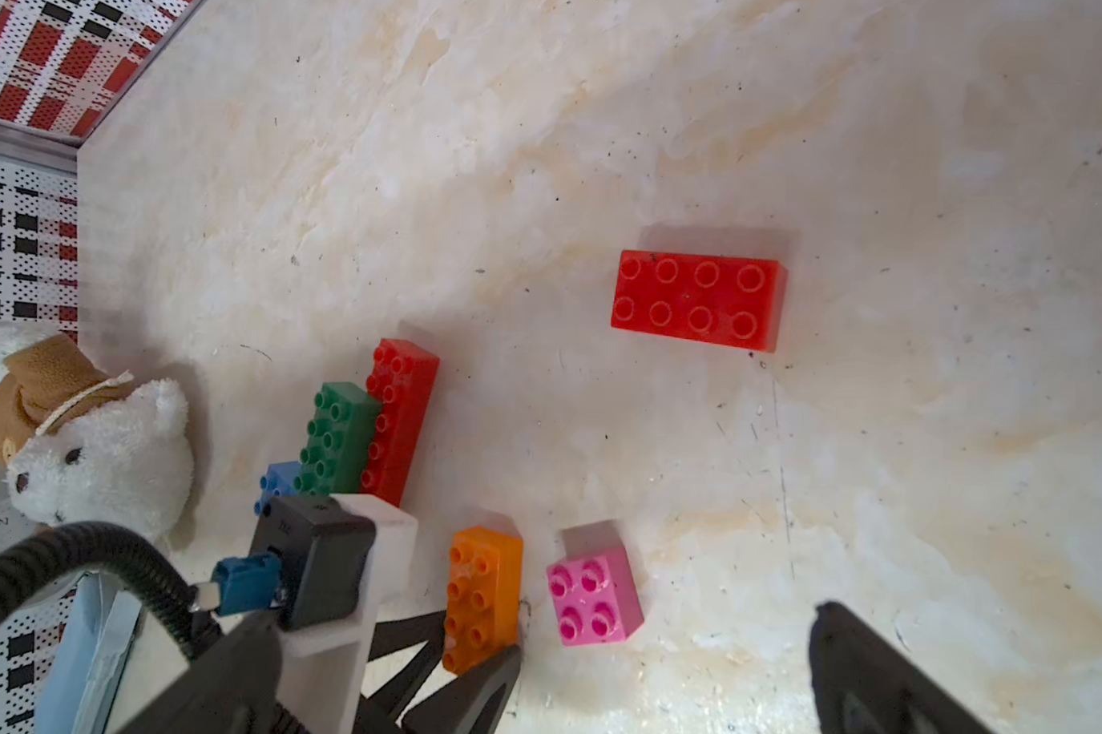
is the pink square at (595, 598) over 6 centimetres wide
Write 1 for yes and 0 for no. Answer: 0
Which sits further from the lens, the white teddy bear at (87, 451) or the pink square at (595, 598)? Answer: white teddy bear
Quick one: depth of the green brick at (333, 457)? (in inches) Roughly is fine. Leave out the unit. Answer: 12
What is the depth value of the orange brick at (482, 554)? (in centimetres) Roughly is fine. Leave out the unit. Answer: 26
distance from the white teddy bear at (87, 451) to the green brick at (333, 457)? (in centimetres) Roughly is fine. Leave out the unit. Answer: 26
